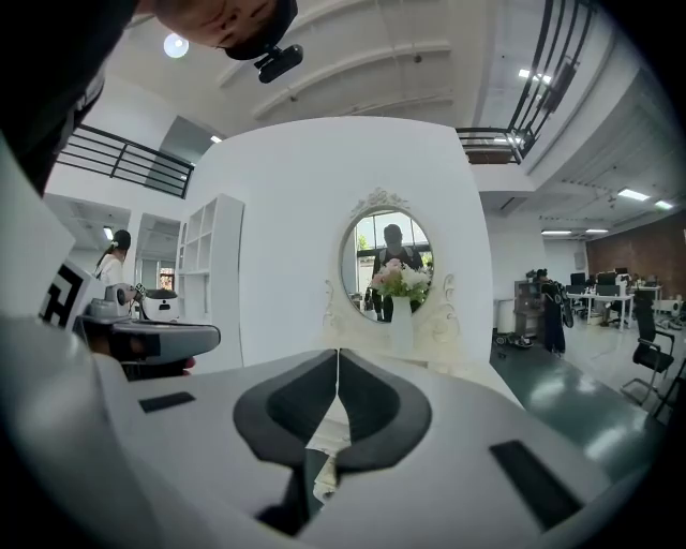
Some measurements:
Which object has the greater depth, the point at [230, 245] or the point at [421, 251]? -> The point at [230, 245], by depth.
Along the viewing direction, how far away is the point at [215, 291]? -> 104.2 centimetres from the camera.
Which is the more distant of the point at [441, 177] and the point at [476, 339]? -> It's the point at [441, 177].
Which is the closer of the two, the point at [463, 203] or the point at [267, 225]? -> That would be the point at [463, 203].
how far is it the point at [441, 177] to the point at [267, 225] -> About 112.4 centimetres, straight-line.
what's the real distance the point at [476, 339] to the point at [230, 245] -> Around 169.7 centimetres.
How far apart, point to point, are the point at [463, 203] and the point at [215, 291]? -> About 164.7 centimetres apart.
